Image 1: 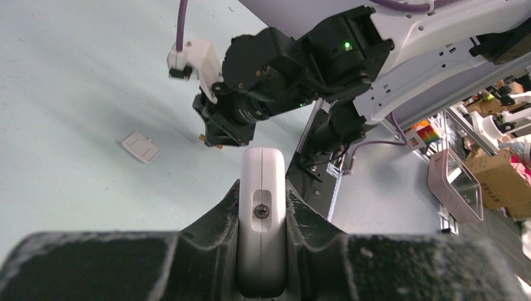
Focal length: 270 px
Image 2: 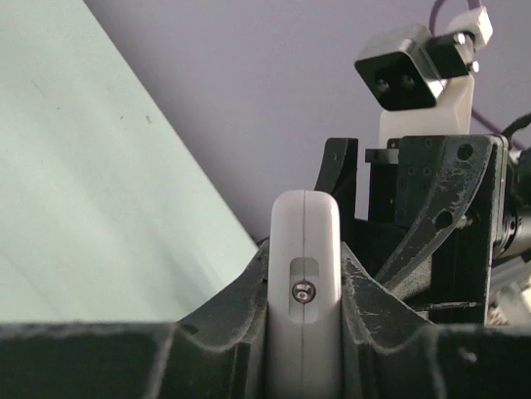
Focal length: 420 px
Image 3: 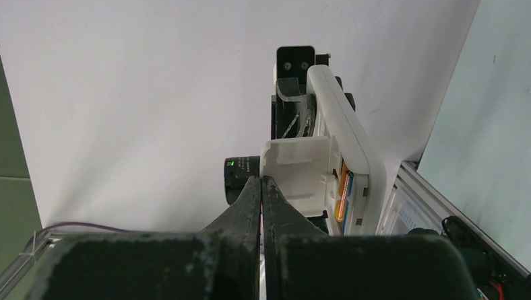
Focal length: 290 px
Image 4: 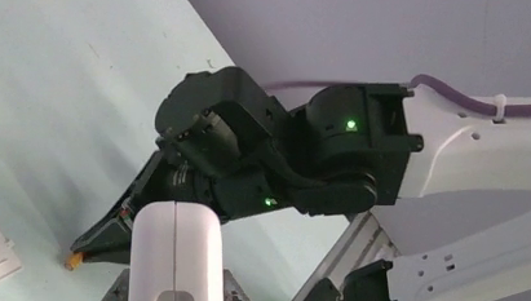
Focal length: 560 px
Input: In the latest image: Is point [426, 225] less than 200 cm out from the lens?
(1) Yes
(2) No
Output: 1
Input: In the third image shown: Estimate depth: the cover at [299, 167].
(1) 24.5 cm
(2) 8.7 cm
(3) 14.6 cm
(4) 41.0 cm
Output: 3
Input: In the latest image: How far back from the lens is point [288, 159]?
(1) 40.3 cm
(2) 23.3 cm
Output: 1
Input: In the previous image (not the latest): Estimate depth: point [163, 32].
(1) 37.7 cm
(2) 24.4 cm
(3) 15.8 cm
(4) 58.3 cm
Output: 4
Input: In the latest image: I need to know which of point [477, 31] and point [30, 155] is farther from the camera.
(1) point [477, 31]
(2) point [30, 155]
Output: 1
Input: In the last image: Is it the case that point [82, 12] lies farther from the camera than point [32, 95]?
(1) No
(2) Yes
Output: 2
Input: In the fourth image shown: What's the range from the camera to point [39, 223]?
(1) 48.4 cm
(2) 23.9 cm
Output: 1
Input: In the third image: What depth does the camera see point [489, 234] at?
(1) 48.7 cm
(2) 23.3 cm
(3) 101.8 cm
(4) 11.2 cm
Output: 1
